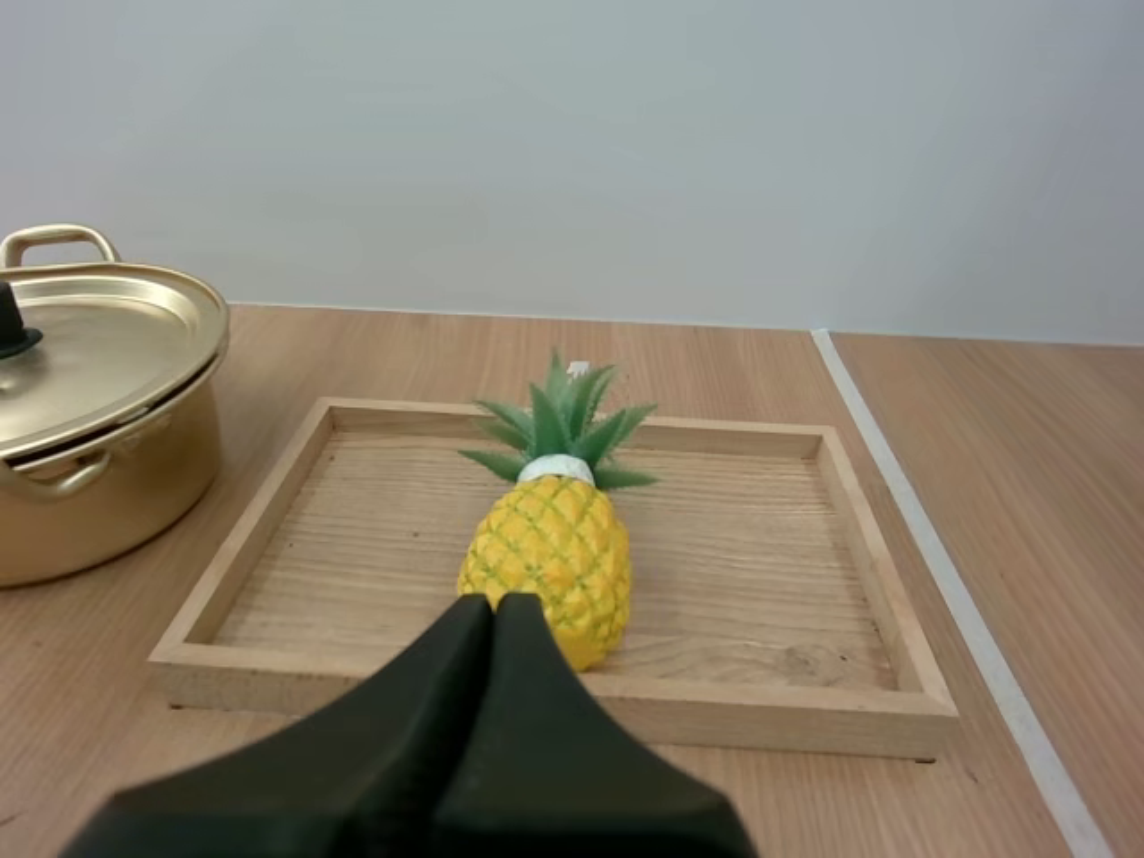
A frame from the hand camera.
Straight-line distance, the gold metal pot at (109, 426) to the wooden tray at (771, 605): 255 millimeters.
